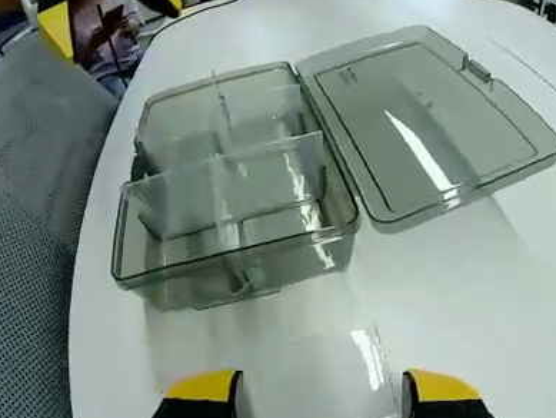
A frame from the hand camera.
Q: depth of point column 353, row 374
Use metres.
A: Approx. 0.124 metres
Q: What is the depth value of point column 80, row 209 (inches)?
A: Approx. 9.6 inches
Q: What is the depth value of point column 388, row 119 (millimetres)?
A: Approx. 170 millimetres
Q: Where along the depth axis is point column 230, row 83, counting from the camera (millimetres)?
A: Approx. 224 millimetres
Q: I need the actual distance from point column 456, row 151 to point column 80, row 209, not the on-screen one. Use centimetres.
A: Approx. 30.3 centimetres
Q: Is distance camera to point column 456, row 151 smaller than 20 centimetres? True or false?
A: True
